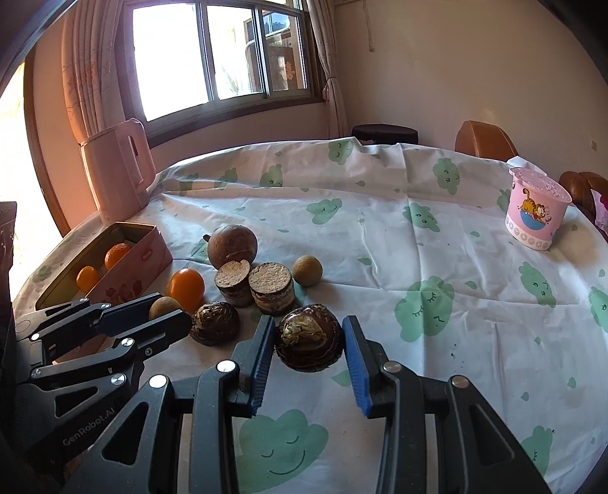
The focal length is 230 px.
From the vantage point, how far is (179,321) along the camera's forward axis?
12.2 centimetres

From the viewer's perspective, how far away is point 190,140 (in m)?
1.108

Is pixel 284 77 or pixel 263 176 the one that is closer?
pixel 263 176

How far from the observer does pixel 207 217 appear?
0.313 metres

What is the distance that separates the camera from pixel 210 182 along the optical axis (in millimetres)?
391

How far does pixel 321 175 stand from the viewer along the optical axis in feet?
1.141

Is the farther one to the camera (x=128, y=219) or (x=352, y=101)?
(x=352, y=101)

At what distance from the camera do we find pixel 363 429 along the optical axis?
0.104m

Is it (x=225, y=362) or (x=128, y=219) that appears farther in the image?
(x=128, y=219)

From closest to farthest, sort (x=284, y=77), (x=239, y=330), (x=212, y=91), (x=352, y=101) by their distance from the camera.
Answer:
(x=239, y=330)
(x=212, y=91)
(x=284, y=77)
(x=352, y=101)

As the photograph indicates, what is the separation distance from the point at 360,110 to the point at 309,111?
1.977ft

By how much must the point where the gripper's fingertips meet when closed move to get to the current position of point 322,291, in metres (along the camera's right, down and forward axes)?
(0.012, -0.012, 0.063)

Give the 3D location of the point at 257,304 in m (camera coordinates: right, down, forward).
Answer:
(-0.038, 0.033, 0.175)

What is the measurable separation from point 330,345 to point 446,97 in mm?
2444

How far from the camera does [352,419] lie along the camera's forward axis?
0.110 meters

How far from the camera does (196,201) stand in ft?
1.205

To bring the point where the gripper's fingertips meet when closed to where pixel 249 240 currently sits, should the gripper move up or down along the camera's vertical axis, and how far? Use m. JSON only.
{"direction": "up", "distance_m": 0.055}

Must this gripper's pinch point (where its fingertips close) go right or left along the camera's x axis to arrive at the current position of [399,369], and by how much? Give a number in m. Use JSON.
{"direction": "right", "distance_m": 0.033}

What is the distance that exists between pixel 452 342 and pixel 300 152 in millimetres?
356

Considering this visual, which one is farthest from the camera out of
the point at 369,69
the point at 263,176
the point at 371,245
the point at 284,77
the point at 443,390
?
the point at 369,69

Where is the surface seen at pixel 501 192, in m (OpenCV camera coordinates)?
(0.312, -0.111, 0.265)

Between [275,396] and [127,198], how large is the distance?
50.4cm

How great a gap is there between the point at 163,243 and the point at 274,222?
141mm

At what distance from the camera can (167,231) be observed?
0.311m

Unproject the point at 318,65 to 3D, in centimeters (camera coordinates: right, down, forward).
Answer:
(11.1, -187.1, 164.2)

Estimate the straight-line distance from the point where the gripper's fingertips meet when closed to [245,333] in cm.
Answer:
6.3

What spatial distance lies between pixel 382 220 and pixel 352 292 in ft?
0.392
